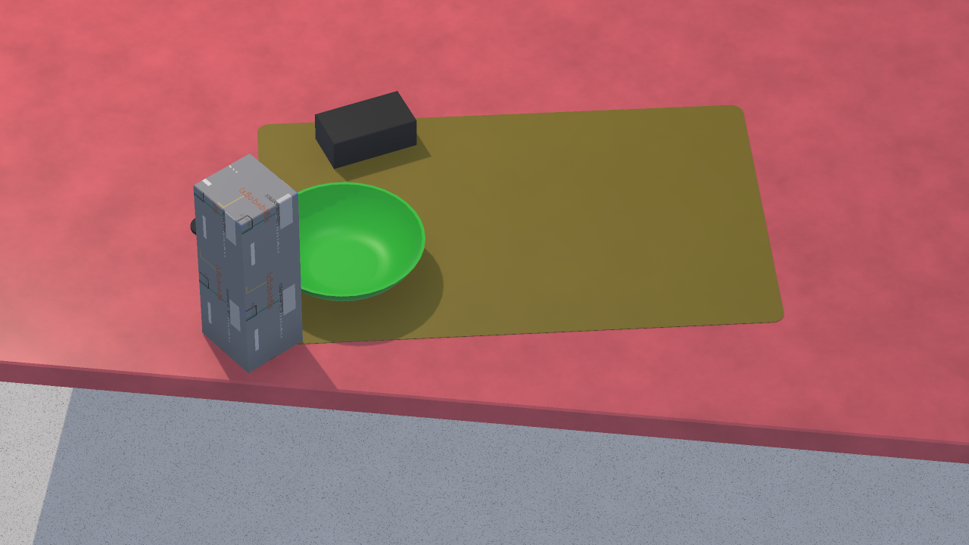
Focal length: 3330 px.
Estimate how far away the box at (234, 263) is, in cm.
316.7
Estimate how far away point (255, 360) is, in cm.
316.3
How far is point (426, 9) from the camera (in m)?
3.553
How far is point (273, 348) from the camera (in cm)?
317.3
